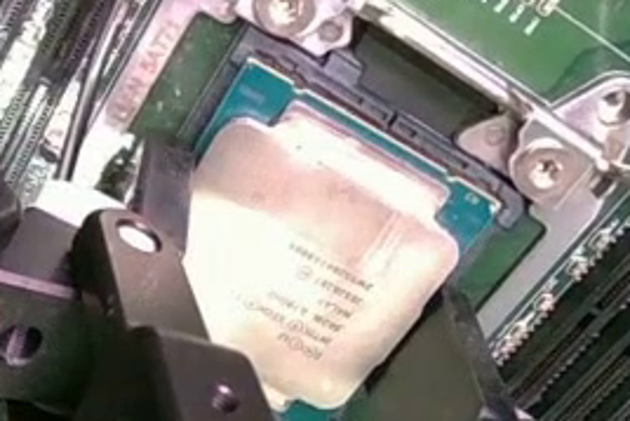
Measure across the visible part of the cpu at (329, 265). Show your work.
Actual size ≈ 4.3 cm
Edge pixels: (191, 177), (415, 320)
Size in the image = sqrt((415 - 191)^2 + (320 - 177)^2) = 266 px
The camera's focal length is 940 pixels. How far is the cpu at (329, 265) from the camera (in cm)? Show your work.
Depth = focal length * actual size / size in the image = 940 * 4.3 / 266 = 15.2 cm
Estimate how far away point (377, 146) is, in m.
0.139
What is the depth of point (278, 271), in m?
0.147
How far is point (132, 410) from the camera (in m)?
0.089
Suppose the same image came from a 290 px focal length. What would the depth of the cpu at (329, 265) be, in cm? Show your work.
Depth = focal length * actual size / size in the image = 290 * 4.3 / 266 = 4.7 cm
